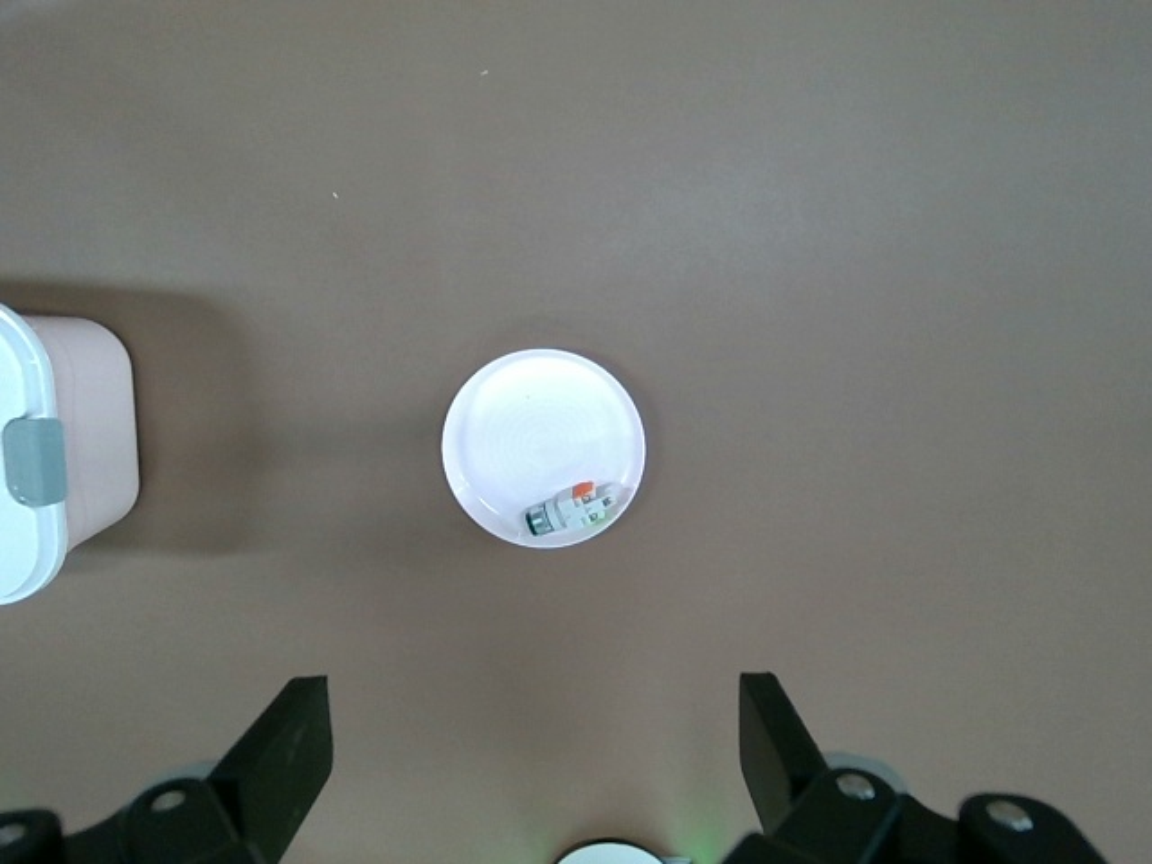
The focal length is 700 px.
Q1. Looking at the picture, what's the actual width of the pink plate (centimeters)? A rough figure will do.
A1. 19

Q2. Judging from the image, how far is the pink plate at (548, 434) from the box at (54, 449) (centimeters)? A rough figure will do.
A2. 38

Q3. Which one is more distant from the lens: the box or the pink plate?
A3. pink plate

